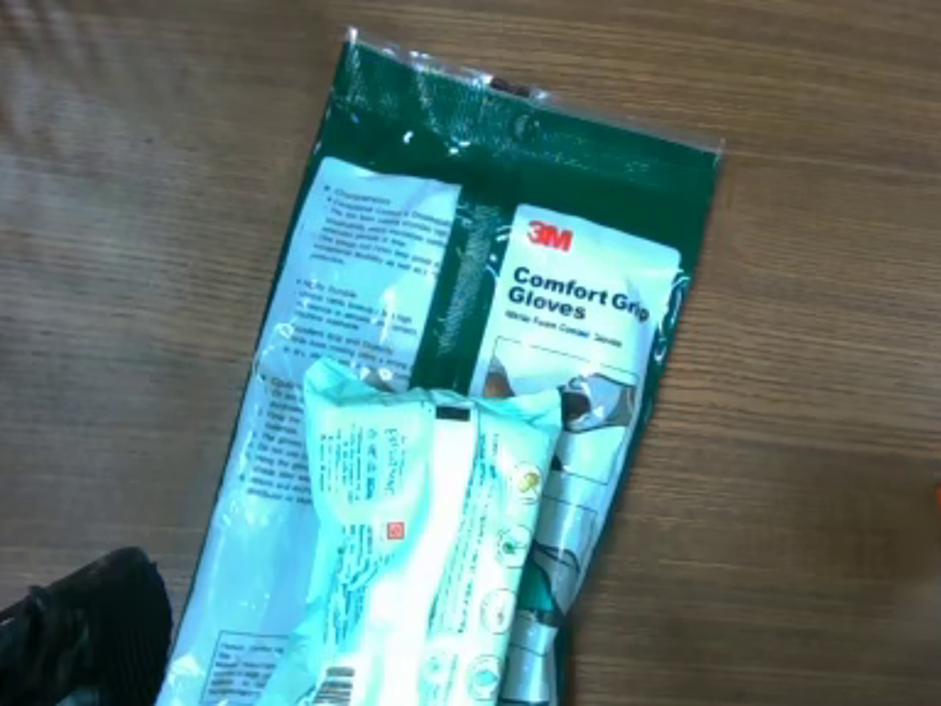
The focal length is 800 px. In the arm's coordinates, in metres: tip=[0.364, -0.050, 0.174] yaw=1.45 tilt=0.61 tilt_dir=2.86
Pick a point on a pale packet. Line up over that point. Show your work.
Pale packet: at (410, 579)
Where the gripper would land: (524, 491)
Gap right in the picture ~ -0.033 m
Gap up in the picture ~ -0.025 m
Picture right, in the arm's axes = (cos(yaw), sin(yaw)) = (cos(1.45), sin(1.45)) = (0.121, 0.993)
Picture up, in the arm's axes = (-sin(yaw), cos(yaw)) = (-0.993, 0.121)
Move = gap right * picture right + gap up * picture up = -0.033 * (0.121, 0.993) + (-0.025) * (-0.993, 0.121) = (0.021, -0.036) m
Target = tip + move = (0.364, -0.050) + (0.021, -0.036) = (0.385, -0.086) m
Distance to move = sqrt(0.021**2 + (-0.036)**2) = 0.042 m
Lined up before moving (within 0.02 m)? 0.042 >= 0.02, so no
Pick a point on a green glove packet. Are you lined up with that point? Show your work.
Green glove packet: at (496, 334)
Where the gripper would land: (524, 491)
Gap right in the picture ~ -0.010 m
Gap up in the picture ~ 0.050 m
Picture right, in the arm's axes = (cos(yaw), sin(yaw)) = (cos(1.45), sin(1.45)) = (0.121, 0.993)
Picture up, in the arm's axes = (-sin(yaw), cos(yaw)) = (-0.993, 0.121)
Move = gap right * picture right + gap up * picture up = -0.010 * (0.121, 0.993) + 0.050 * (-0.993, 0.121) = (-0.051, -0.004) m
Target = tip + move = (0.364, -0.050) + (-0.051, -0.004) = (0.313, -0.054) m
Distance to move = sqrt((-0.051)**2 + (-0.004)**2) = 0.051 m
Lined up (within 0.02 m)? 0.051 >= 0.02, so no
